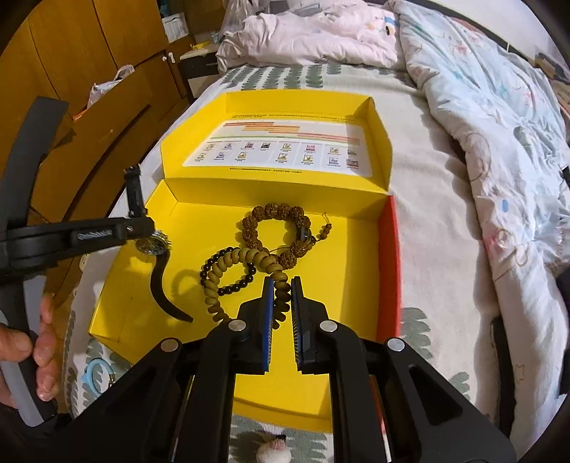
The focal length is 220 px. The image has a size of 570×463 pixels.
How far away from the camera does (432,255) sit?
24.4cm

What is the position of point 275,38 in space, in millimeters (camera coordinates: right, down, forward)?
(-21, -635, 534)

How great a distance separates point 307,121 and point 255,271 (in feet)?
0.982

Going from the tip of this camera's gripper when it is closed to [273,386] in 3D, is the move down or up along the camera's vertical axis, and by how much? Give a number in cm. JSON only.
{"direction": "down", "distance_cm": 12.1}

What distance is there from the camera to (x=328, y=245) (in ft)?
0.875

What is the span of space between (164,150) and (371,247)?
32.2 cm

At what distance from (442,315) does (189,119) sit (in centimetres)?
47.8

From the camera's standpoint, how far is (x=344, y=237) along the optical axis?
10.67 inches

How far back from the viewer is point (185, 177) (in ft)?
0.969

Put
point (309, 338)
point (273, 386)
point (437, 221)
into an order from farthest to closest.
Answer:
point (437, 221), point (273, 386), point (309, 338)

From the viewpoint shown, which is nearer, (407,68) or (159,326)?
(159,326)

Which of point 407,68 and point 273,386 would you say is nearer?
point 273,386

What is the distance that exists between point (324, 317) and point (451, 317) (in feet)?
0.775

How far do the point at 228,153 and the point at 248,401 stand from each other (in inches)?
13.07

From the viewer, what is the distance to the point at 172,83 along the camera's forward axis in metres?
1.162

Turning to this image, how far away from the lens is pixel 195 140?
355 mm

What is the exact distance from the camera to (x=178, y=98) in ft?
4.174

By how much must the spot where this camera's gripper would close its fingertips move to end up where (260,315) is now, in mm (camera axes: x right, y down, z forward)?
(-10, -1, -43)

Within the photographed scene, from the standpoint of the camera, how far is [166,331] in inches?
8.73

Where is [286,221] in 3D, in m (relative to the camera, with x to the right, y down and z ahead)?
(0.006, -0.010, 0.294)

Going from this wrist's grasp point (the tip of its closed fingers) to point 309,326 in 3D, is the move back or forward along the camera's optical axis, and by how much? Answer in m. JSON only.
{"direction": "back", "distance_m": 0.050}

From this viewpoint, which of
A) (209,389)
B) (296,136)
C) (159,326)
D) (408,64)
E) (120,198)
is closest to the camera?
(209,389)

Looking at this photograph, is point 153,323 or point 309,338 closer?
point 309,338

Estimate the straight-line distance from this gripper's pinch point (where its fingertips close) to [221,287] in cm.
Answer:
13.7

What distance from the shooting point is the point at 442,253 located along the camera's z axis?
24.2 cm

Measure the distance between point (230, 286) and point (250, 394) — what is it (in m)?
0.124

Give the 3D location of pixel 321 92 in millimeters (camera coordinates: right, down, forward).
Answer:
(83, -284, 392)
